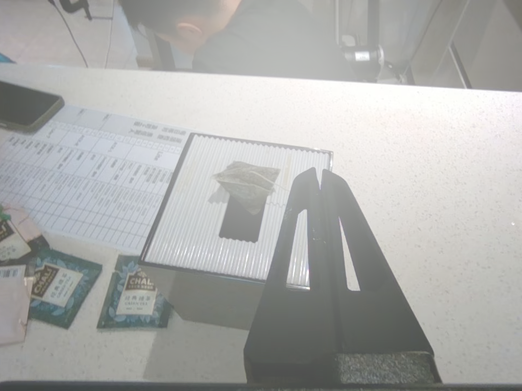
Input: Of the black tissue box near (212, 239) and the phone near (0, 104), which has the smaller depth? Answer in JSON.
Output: {"estimate": "black tissue box"}
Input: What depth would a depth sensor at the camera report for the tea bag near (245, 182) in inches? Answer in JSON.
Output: {"estimate_in": 11.3}
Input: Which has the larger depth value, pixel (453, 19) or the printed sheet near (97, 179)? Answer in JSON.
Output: {"estimate": "pixel (453, 19)"}
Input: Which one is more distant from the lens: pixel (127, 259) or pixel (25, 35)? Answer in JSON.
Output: {"estimate": "pixel (25, 35)"}
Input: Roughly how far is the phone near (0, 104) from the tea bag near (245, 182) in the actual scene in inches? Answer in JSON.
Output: {"estimate_in": 19.5}
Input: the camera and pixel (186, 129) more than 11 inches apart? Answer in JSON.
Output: {"estimate": true}
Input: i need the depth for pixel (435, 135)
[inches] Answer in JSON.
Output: {"estimate_in": 20.9}
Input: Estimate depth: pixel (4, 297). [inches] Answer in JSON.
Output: {"estimate_in": 15.6}
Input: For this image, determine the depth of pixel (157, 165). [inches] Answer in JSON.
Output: {"estimate_in": 20.3}
